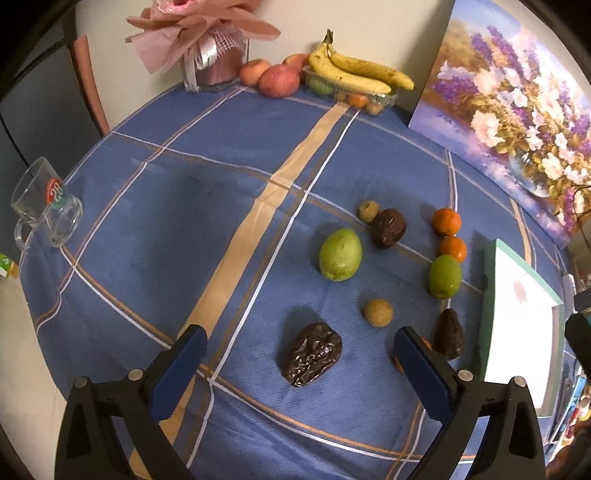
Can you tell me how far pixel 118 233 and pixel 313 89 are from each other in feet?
1.388

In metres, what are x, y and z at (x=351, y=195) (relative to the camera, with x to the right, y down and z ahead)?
(0.063, -0.077, 0.257)

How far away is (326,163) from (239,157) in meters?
0.113

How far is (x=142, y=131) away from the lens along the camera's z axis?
28.9cm

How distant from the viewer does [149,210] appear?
22.2 centimetres

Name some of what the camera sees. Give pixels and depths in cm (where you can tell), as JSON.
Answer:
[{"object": "glass mug", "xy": [46, 203]}, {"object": "pink bouquet", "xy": [200, 40]}, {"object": "green apple", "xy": [444, 276], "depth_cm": 19.4}, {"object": "green pear", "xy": [340, 254], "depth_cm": 18.9}, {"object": "wrinkled dark date", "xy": [312, 353], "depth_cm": 16.0}, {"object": "small brown longan", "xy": [378, 312], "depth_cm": 18.4}]

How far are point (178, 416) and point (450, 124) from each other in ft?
1.942

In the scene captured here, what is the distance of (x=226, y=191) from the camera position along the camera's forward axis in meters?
0.241

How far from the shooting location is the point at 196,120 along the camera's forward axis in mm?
302

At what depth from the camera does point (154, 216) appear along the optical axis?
22.0 cm

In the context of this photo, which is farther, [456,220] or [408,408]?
[456,220]

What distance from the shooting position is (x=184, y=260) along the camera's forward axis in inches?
8.01

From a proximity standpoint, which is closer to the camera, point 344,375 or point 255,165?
point 344,375

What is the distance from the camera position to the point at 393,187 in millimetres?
273

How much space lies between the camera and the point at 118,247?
199mm

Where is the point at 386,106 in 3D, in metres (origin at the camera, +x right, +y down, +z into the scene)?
(0.177, -0.312, 0.358)

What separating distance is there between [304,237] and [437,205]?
0.667 feet

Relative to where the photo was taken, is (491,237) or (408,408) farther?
(491,237)
